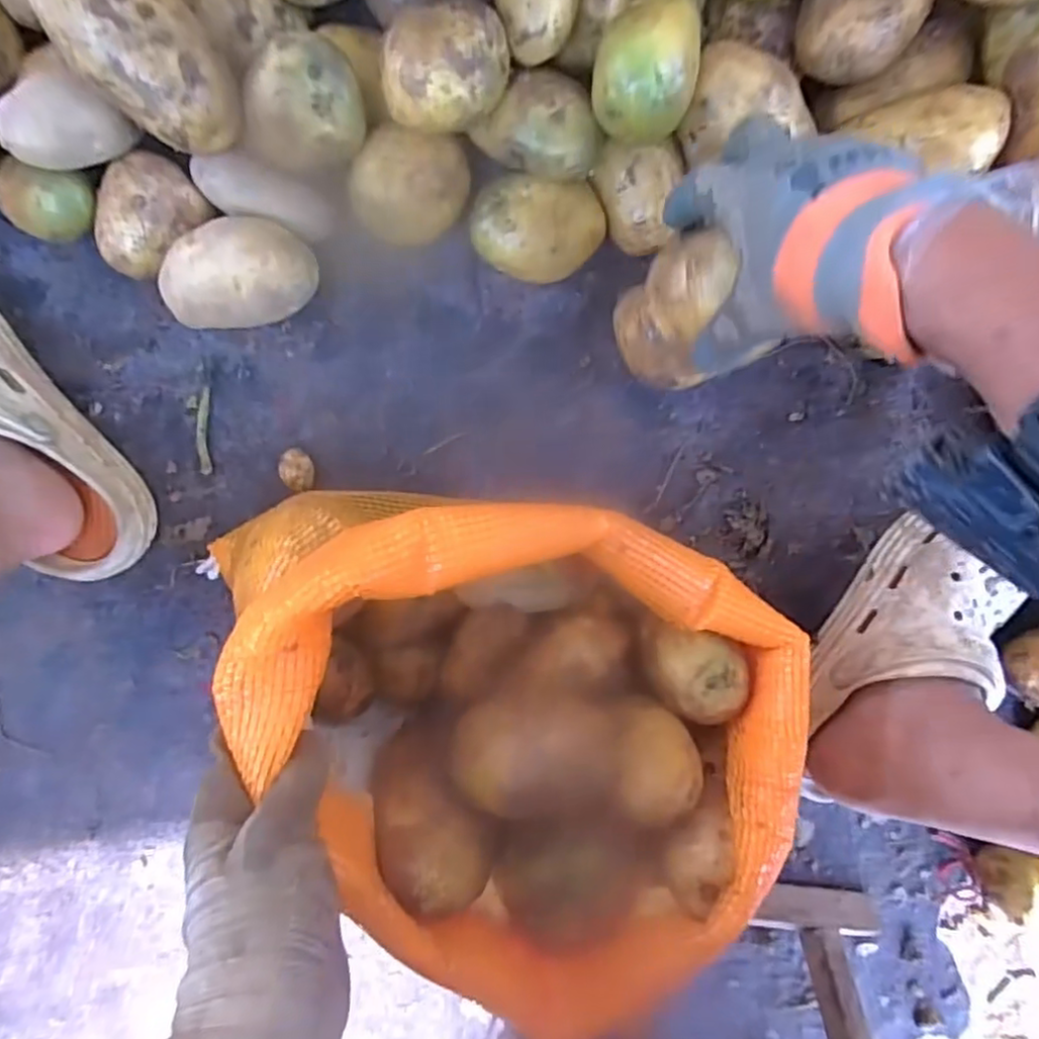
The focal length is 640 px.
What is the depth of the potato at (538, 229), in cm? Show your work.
Endpoints: (468, 229), (607, 229)
True size ≈ 9.6 cm
Size in the image = 607 - 468 = 139 px
Depth = focal length × true size / size in the image = 640 × 9.6 / 139 = 44.2 cm
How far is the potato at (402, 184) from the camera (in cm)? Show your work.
Endpoints: (394, 123), (394, 245)
True size ≈ 8.2 cm
Size in the image = 245 - 123 = 122 px
Depth = focal length × true size / size in the image = 640 × 8.2 / 122 = 43.0 cm
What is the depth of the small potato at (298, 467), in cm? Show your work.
Endpoints: (296, 448), (296, 492)
True size ≈ 3.2 cm
Size in the image = 492 - 448 = 44 px
Depth = focal length × true size / size in the image = 640 × 3.2 / 44 = 46.5 cm
